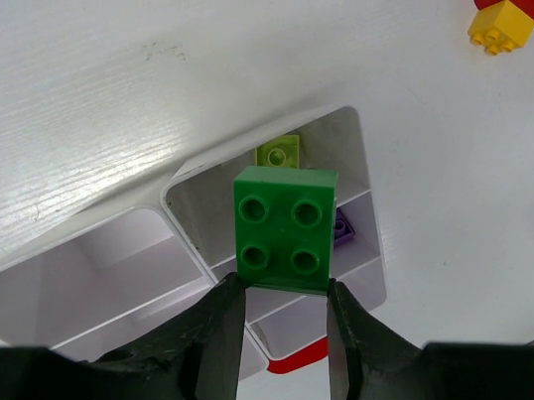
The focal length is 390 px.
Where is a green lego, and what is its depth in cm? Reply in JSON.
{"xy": [285, 205], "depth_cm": 12.0}
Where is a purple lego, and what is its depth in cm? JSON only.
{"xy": [344, 232], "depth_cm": 27.5}
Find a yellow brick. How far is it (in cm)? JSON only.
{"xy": [501, 29], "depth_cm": 28.1}
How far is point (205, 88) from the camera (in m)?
0.276
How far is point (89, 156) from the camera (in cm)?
27.1
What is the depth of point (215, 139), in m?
0.287
